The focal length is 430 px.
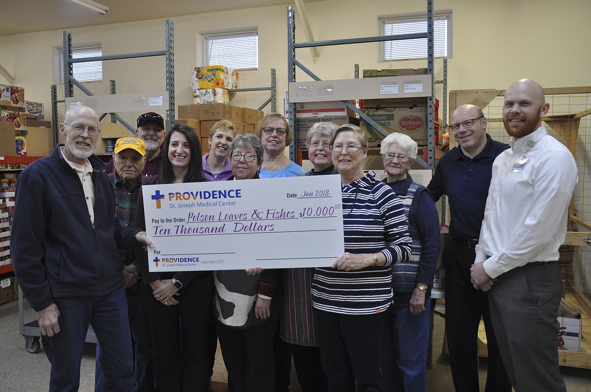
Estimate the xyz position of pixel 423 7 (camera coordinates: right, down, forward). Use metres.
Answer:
(1.84, -2.70, 6.11)

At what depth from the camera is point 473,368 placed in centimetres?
234

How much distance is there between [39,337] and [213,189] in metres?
2.59

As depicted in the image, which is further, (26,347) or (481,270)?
(26,347)

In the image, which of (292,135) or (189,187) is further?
(292,135)

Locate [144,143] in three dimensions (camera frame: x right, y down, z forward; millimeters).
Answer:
(-934, -327, 2629)

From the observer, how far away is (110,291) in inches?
77.3

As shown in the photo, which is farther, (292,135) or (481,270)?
(292,135)

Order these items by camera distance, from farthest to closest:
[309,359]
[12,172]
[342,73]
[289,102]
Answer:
1. [342,73]
2. [12,172]
3. [289,102]
4. [309,359]

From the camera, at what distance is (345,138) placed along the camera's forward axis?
6.16 ft

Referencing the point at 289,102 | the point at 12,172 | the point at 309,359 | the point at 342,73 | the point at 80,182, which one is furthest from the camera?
the point at 342,73

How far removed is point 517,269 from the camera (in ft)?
6.36

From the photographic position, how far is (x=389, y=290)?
6.10 ft

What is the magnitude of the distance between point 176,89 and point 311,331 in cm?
606

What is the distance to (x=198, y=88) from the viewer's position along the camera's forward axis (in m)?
6.14

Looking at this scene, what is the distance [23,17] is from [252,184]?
7646mm

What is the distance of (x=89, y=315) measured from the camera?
6.28 ft

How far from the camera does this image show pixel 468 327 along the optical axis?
2.32m

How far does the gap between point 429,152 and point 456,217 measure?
2.09 feet

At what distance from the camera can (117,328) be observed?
6.63 feet

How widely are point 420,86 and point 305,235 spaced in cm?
145

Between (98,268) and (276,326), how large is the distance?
878mm

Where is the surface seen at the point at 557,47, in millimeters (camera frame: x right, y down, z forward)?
(3492, -1987, 5680)
